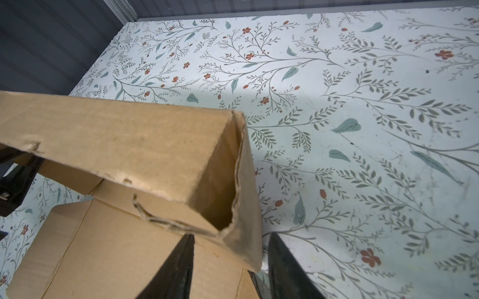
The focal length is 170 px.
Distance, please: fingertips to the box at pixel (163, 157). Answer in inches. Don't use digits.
two inches
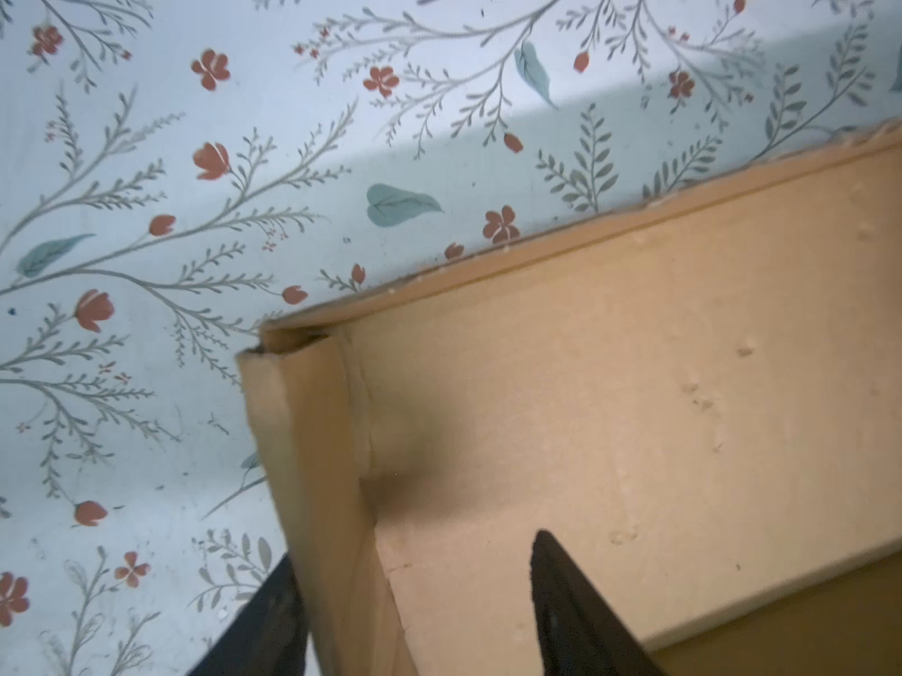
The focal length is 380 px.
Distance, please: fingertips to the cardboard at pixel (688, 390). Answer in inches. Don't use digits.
five inches
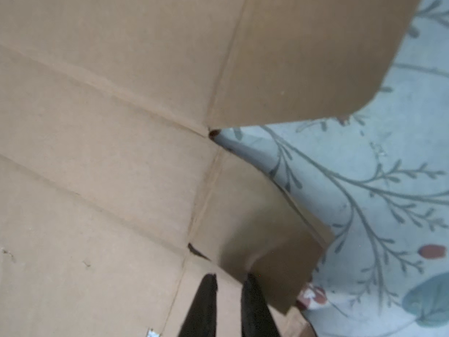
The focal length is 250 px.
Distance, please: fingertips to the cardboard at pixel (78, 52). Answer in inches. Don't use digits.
four inches
